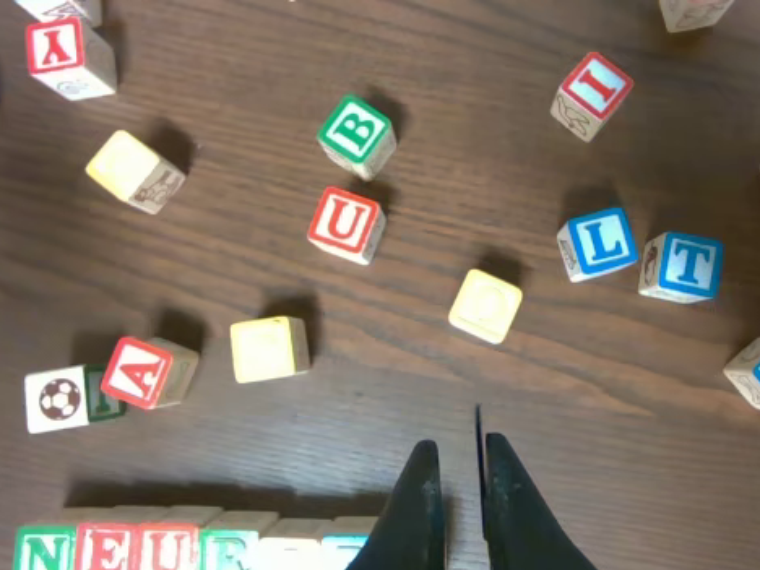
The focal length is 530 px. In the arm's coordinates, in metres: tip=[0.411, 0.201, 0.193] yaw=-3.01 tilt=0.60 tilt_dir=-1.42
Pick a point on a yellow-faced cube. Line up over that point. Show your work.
Yellow-faced cube: pixel (487, 302)
Where the gripper would land: (453, 414)
Gap right in the image ≈ 0.017 m
Gap up in the image ≈ 0.057 m
Image right, in the arm's axes = (cos(yaw), sin(yaw)) = (cos(-3.01), sin(-3.01)) = (-0.991, -0.131)
Image up, in the arm's axes = (-sin(yaw), cos(yaw)) = (0.131, -0.991)
Move = gap right × image right + gap up × image up = 0.017 × (-0.991, -0.131) + 0.057 × (0.131, -0.991) = (-0.009, -0.059) m
Goal = tip + move = (0.411, 0.201) + (-0.009, -0.059) = (0.402, 0.142) m
Length of the move = √((-0.009)² + (-0.059)²) = 0.060 m
Lined up to begin with (within 0.02 m)? 0.060 ≥ 0.02, so no
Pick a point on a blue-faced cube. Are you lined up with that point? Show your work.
Blue-faced cube: pixel (682, 267)
Where the gripper would land: (453, 414)
Gap right in the image ≈ 0.116 m
Gap up in the image ≈ 0.075 m
Image right, in the arm's axes = (cos(yaw), sin(yaw)) = (cos(-3.01), sin(-3.01)) = (-0.991, -0.131)
Image up, in the arm's axes = (-sin(yaw), cos(yaw)) = (0.131, -0.991)
Move = gap right × image right + gap up × image up = 0.116 × (-0.991, -0.131) + 0.075 × (0.131, -0.991) = (-0.105, -0.090) m
Goal = tip + move = (0.411, 0.201) + (-0.105, -0.090) = (0.306, 0.111) m
Length of the move = √((-0.105)² + (-0.090)²) = 0.138 m
Lined up (within 0.02 m)? 0.138 ≥ 0.02, so no
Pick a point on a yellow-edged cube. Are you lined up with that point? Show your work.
Yellow-edged cube: pixel (130, 169)
Where the gripper would land: (453, 414)
Gap right in the image ≈ -0.171 m
Gap up in the image ≈ 0.127 m
Image right, in the arm's axes = (cos(yaw), sin(yaw)) = (cos(-3.01), sin(-3.01)) = (-0.991, -0.131)
Image up, in the arm's axes = (-sin(yaw), cos(yaw)) = (0.131, -0.991)
Move = gap right × image right + gap up × image up = -0.171 × (-0.991, -0.131) + 0.127 × (0.131, -0.991) = (0.186, -0.103) m
Goal = tip + move = (0.411, 0.201) + (0.186, -0.103) = (0.597, 0.098) m
Length of the move = √(0.186² + (-0.103)²) = 0.213 m
Lined up (within 0.02 m)? 0.213 ≥ 0.02, so no
